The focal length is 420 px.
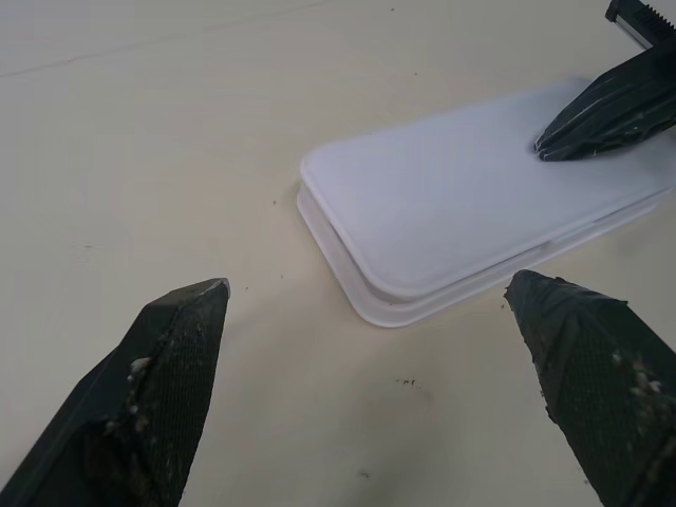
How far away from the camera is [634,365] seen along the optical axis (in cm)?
6.2

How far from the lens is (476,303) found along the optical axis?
18.5 centimetres

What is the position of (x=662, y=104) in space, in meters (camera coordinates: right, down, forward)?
(0.139, -0.065, 0.175)

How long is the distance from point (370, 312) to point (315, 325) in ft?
0.076

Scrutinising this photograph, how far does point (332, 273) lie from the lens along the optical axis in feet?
0.609

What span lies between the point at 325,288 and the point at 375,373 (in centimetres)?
4.2

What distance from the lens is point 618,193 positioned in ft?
0.606

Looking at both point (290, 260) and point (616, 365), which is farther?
point (290, 260)

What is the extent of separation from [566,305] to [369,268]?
0.078 metres

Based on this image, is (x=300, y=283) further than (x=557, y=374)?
Yes

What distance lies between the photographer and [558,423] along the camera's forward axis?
8.0 centimetres

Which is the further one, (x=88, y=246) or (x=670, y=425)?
(x=88, y=246)

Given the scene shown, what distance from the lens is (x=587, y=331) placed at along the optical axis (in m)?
0.072

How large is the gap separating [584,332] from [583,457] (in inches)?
0.88

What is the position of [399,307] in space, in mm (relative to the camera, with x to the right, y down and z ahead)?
(23, 19, 154)

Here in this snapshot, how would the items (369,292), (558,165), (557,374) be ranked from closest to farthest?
(557,374) < (369,292) < (558,165)

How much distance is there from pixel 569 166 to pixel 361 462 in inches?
6.21

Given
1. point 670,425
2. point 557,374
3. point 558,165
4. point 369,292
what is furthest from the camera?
point 558,165

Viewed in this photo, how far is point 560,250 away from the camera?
0.684 ft

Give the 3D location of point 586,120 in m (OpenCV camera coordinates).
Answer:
(0.110, -0.059, 0.182)

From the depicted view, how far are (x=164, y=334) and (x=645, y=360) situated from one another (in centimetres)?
7.6

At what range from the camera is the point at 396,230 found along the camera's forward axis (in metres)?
0.159

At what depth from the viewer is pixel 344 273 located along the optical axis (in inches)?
7.00
